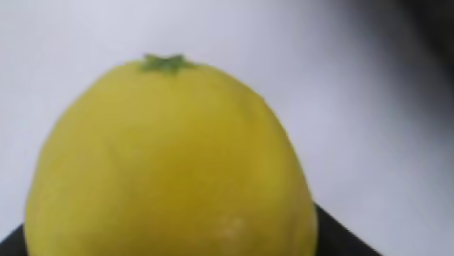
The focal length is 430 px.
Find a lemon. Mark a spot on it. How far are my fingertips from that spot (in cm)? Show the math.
Where the fingertips would meet: pixel (178, 236), depth ≈ 12.1 cm
Lemon: pixel (170, 224), depth ≈ 6.8 cm
Ahead = object depth − fingertip depth = 6.8 − 12.1 = -5.3 cm
Right of the fingertips ≈ -0.1 cm
Down from the fingertips ≈ -1.3 cm
Total distance = √(ahead² + right² + down²) = √((-5.3)² + (-0.1)² + (-1.3)²) = 5.5 cm
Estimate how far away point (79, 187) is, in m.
0.073
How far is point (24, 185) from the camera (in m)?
0.222
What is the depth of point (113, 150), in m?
0.072
